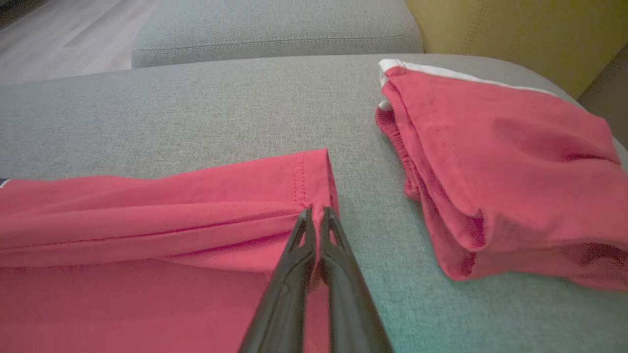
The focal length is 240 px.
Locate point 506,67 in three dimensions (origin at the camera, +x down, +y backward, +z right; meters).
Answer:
(-0.162, -0.294, 0.242)

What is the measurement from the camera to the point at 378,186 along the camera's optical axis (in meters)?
0.162

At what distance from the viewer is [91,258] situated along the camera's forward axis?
11.9 cm

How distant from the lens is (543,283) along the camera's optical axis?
5.04 inches

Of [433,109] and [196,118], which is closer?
[433,109]

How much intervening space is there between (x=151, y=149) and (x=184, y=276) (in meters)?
0.113

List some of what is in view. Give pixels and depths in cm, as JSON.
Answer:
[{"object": "yellow panel", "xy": [514, 30], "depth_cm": 34.2}]

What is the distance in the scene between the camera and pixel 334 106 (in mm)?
212

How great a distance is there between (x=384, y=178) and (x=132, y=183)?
0.156 m

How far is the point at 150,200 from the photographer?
12.7cm

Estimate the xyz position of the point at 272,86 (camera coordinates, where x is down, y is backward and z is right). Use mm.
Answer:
(-109, -237, -41)

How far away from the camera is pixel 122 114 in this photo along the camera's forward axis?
211 mm

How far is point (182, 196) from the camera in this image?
12.7 centimetres

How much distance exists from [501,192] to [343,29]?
0.400 m

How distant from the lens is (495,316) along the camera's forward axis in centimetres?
12.0

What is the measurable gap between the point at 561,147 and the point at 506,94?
5.1 centimetres

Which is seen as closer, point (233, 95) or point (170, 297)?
point (170, 297)

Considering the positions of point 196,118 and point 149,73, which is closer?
point 196,118
